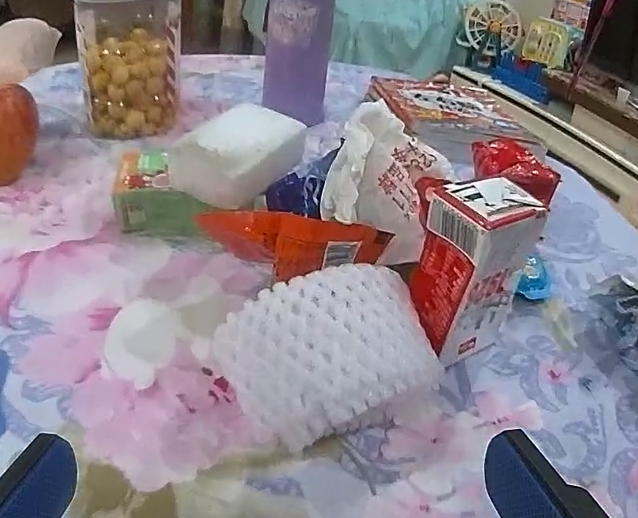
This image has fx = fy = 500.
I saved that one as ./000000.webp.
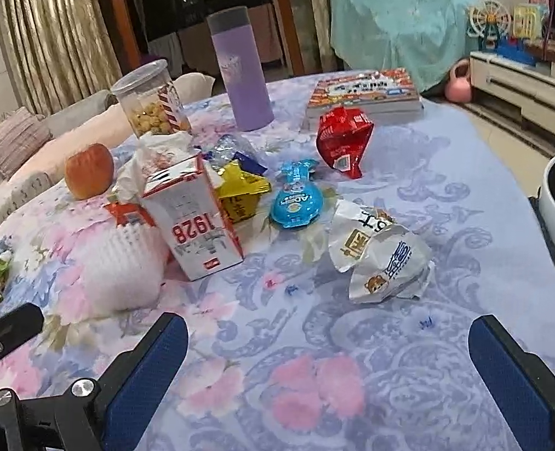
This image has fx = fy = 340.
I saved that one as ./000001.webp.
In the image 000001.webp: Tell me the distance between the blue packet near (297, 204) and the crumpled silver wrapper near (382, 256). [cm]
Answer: 11.1
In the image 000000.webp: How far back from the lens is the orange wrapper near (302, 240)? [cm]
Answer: 21.1
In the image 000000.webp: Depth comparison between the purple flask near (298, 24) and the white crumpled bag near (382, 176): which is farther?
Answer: purple flask
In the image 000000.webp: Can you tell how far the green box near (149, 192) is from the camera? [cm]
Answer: 27.6
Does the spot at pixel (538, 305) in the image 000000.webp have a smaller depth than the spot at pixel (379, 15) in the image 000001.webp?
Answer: yes
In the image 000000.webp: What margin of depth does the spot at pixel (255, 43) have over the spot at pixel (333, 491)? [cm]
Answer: 221.0
